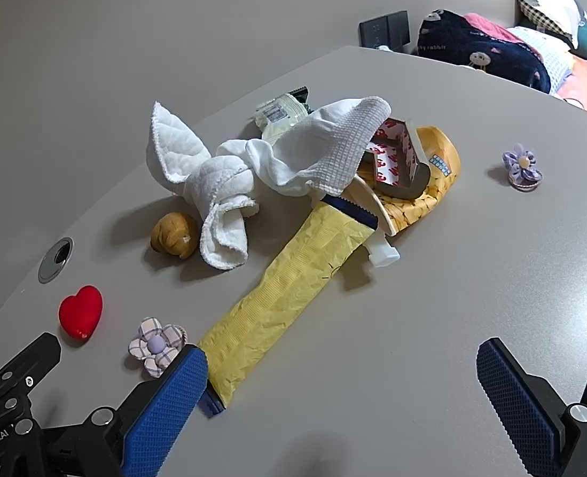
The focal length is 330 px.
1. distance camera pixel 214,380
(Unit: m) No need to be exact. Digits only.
0.18
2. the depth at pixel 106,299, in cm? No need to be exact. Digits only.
26
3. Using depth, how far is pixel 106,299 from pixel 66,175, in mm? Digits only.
186
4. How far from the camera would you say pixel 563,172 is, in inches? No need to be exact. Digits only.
9
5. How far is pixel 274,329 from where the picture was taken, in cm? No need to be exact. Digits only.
18
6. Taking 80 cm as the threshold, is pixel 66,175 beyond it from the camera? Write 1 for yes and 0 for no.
0
